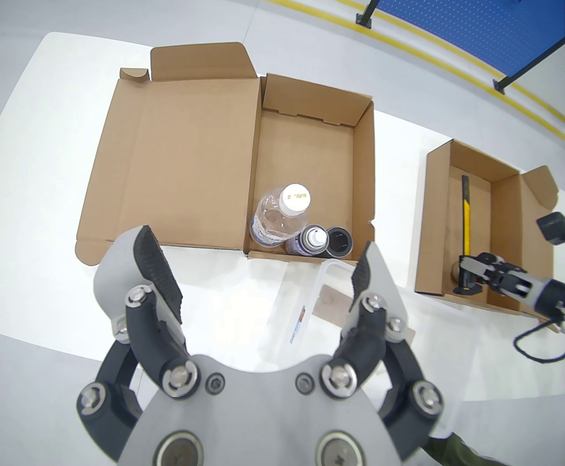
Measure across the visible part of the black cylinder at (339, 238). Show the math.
Physical span ~ 5.0 cm
Opposite edges: (336, 258), (342, 227)
Apparent span = sqrt((342 - 336)**2 + (258 - 227)**2) = 32 px
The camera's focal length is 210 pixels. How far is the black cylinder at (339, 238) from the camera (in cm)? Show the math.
Depth = focal length * physical span / apparent span = 210 * 5.0 / 32 = 32.8 cm
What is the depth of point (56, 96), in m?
0.369
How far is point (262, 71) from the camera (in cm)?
137.0
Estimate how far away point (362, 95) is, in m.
0.382
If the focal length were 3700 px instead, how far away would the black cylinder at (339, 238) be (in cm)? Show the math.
Depth = focal length * physical span / apparent span = 3700 * 5.0 / 32 = 578.1 cm
